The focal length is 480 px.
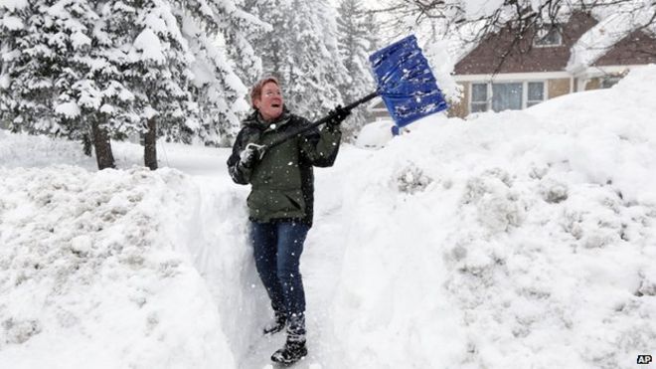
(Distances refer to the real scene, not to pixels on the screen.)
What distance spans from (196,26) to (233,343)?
1001 cm

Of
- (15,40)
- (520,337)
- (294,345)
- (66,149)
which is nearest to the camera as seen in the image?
(520,337)

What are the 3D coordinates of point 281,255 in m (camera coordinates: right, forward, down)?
(-0.32, 3.30, 0.48)

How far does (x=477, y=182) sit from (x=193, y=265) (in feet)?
6.05

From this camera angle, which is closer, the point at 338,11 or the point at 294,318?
the point at 294,318

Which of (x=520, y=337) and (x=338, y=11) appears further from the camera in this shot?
(x=338, y=11)

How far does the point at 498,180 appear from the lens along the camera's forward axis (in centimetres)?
288

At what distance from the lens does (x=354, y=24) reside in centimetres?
3102

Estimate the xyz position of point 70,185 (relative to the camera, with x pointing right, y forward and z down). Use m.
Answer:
(-1.86, 3.47, 0.01)

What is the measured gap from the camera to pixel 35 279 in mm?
2643

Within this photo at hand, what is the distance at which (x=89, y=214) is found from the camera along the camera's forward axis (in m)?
3.05

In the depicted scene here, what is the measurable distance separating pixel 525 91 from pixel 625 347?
64.3 feet

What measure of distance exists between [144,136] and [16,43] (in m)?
3.17

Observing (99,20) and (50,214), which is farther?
(99,20)

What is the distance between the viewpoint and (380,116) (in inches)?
1361

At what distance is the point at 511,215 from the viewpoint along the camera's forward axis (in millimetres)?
2697

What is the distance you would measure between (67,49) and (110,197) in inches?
305

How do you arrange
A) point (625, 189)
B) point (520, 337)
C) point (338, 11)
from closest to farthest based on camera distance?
point (520, 337)
point (625, 189)
point (338, 11)

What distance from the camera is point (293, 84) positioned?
24000 millimetres

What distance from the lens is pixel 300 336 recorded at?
330 cm

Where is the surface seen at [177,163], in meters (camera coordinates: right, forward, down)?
(-4.51, 14.45, -0.62)

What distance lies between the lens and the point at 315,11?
25.3 meters

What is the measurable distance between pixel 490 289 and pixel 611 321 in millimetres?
540
